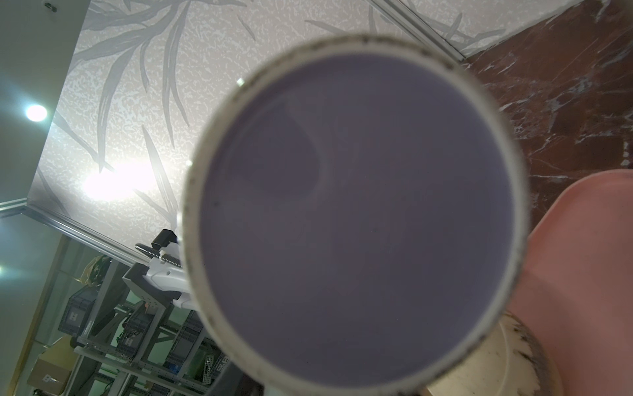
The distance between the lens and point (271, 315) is 6 cm.
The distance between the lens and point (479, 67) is 52 cm.
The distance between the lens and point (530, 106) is 34 cm.
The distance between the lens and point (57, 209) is 72 cm.
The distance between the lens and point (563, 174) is 26 cm.
